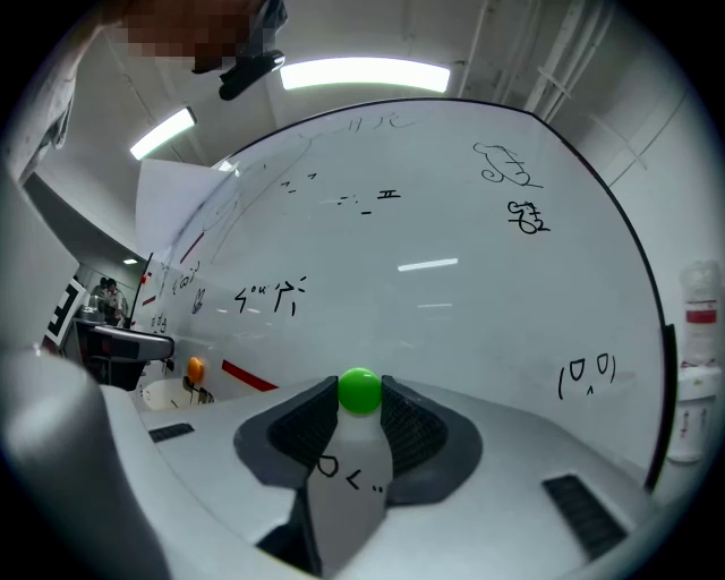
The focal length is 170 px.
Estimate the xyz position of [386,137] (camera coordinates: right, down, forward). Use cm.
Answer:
(3.9, -24.4, 21.6)

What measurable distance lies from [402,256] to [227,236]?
0.257 metres

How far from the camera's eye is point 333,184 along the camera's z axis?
7.63 inches

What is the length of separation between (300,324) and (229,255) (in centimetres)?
16.0

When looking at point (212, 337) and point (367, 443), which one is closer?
point (367, 443)

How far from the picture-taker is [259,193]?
0.765 ft

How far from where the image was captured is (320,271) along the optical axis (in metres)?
0.152

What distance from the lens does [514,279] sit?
11.1cm

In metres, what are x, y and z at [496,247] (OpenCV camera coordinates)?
(0.117, -0.038, 0.123)

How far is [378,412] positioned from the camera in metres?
0.109

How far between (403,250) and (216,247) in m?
0.270

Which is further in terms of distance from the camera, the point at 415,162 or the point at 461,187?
the point at 415,162

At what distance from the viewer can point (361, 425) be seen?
102 millimetres

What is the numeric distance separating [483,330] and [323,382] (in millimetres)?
115

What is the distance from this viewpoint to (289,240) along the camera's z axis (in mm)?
175

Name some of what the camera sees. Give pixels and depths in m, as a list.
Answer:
- green magnet (360, 389): 0.106 m

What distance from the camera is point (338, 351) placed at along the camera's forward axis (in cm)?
12.4
